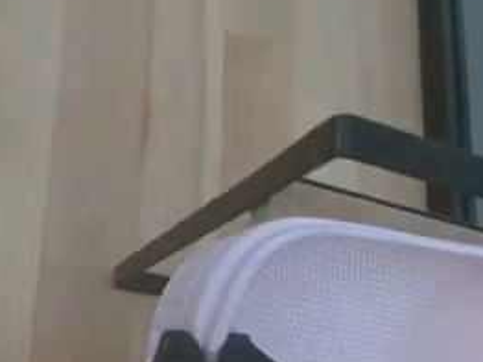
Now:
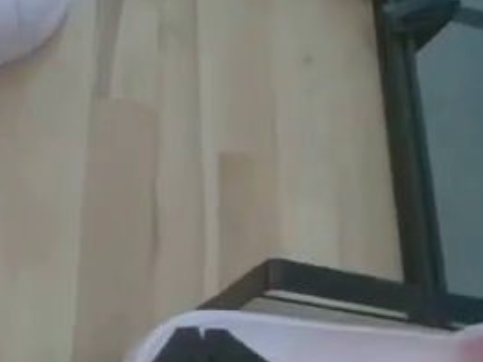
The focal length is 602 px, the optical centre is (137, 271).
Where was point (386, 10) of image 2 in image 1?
out of view
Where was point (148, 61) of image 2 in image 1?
out of view
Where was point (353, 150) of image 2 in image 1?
[379, 47]
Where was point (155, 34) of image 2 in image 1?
out of view
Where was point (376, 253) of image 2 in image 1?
hidden
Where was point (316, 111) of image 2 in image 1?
out of view
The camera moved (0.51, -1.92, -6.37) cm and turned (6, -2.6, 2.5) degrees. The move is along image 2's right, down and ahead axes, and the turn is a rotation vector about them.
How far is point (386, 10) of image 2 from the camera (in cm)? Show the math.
Match in image 1: out of view, so can't triangulate
Estimated depth ≈ 49.4 cm
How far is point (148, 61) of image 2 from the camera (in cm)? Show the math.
Match in image 1: out of view, so can't triangulate
Estimated depth ≈ 43.0 cm
